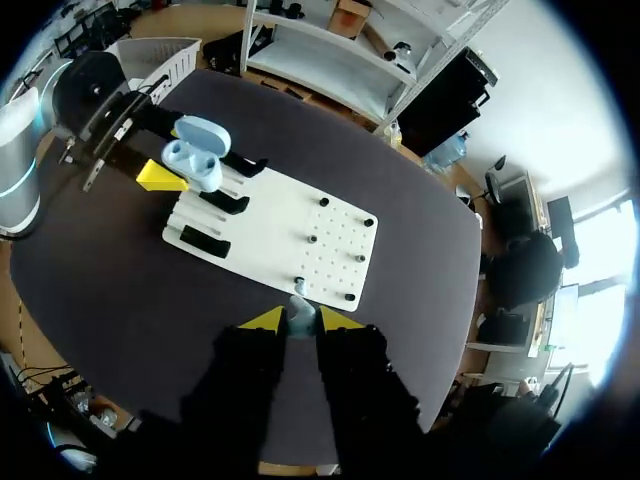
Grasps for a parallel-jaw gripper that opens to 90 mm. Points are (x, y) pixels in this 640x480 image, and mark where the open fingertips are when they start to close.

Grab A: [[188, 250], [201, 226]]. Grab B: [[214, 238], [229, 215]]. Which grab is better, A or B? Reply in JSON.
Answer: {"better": "A", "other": "finger_hits_object"}

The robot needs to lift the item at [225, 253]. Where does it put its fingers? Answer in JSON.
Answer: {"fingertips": [[200, 259], [213, 228]]}

